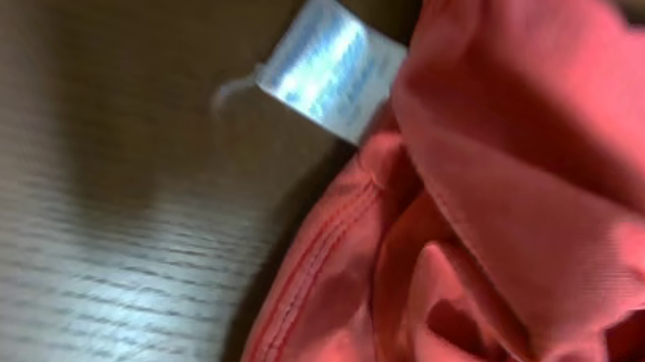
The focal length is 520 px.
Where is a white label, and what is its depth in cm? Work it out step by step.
Location: (334, 62)
Opposite edges: (305, 114), (363, 23)
Size in the image = √((363 - 305)² + (114 - 23)²) = 108 px
Physical size ≈ 3.2 cm
Distance from the camera = focal length · physical size / size in the image = 520 · 3.2 / 108 = 15.4 cm
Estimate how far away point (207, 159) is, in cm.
15.7
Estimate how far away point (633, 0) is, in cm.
17.4
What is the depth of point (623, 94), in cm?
14.9
